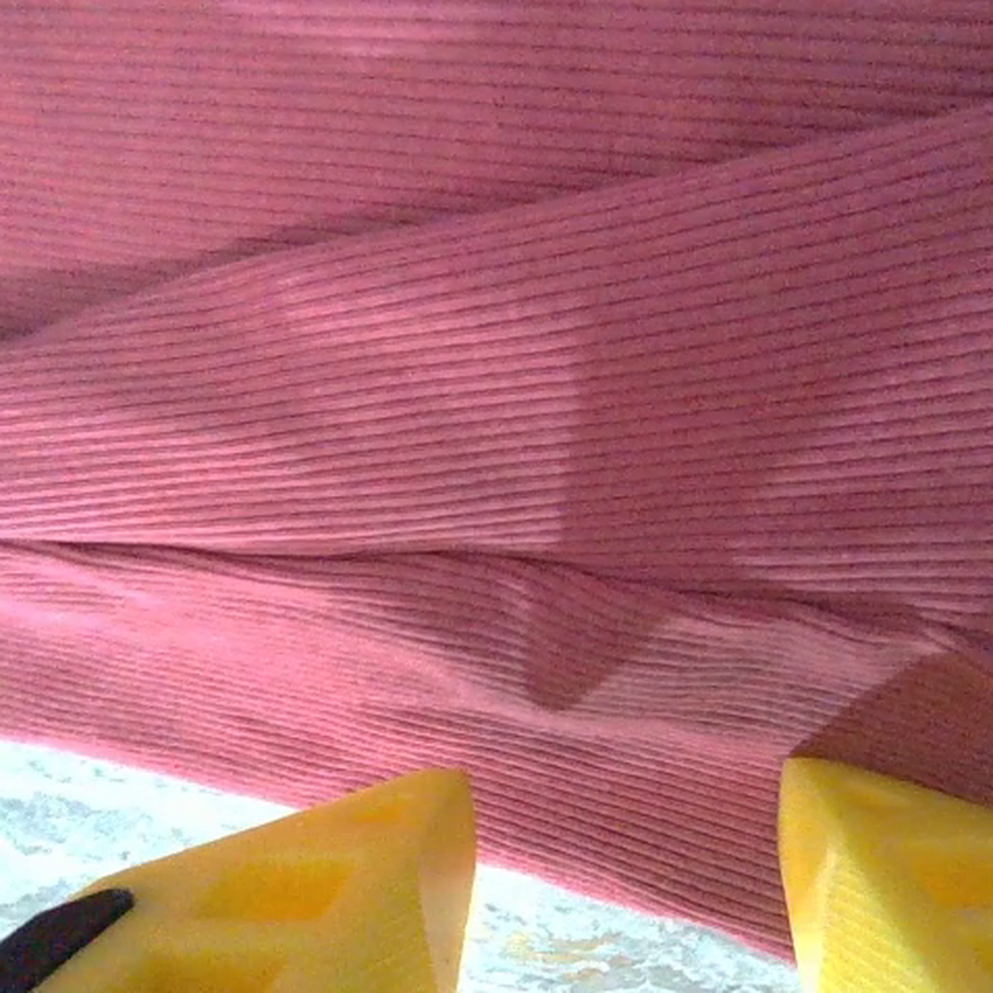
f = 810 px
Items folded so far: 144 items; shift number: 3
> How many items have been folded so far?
So far, 144 items have been folded.
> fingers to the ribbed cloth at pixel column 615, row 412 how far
0.045 m.
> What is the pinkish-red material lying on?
A pale, mottled surface
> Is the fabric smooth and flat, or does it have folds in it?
The fabric has folds and creases in it.
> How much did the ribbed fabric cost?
The photo can't tell us what the fabric cost.
